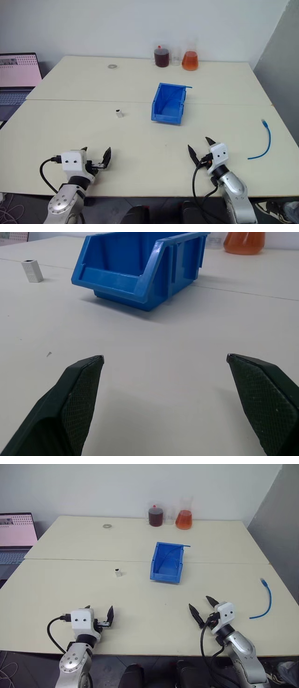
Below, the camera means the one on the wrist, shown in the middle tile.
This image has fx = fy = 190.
Hey, how wide's the coupler seen at <32, 271>?

I'd put it at 2.5 cm.

So how far is the coupler seen at <32, 271> from the orange flask seen at <244, 241>?

approx 48.9 cm

